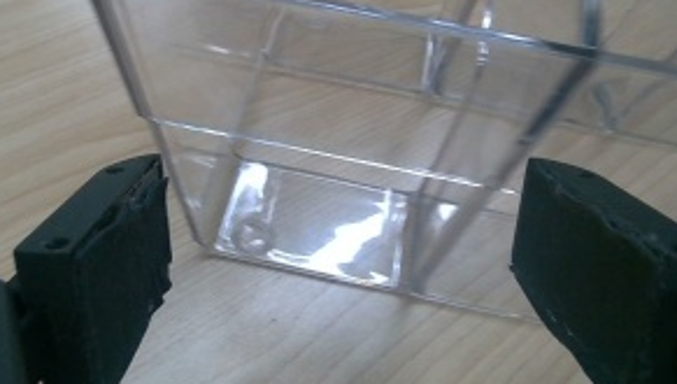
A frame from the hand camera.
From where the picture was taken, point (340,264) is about 19 cm away.
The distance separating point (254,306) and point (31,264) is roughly 12 cm.
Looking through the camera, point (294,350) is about 17 cm away.
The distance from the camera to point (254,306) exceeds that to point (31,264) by 11 cm.
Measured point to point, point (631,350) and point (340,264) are 12 cm apart.
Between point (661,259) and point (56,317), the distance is 9 cm.
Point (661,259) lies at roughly 7 cm from the camera.
